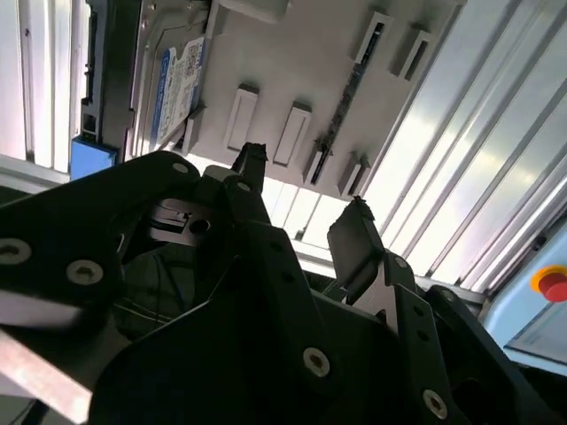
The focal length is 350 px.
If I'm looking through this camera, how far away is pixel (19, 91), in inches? Approximately 12.1 in
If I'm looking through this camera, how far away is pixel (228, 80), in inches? Approximately 11.4 in
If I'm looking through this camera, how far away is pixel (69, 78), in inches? Approximately 11.8 in
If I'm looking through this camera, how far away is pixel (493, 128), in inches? Approximately 12.4 in
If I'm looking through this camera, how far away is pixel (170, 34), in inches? Approximately 6.9 in
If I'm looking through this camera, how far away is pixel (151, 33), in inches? Approximately 5.9 in
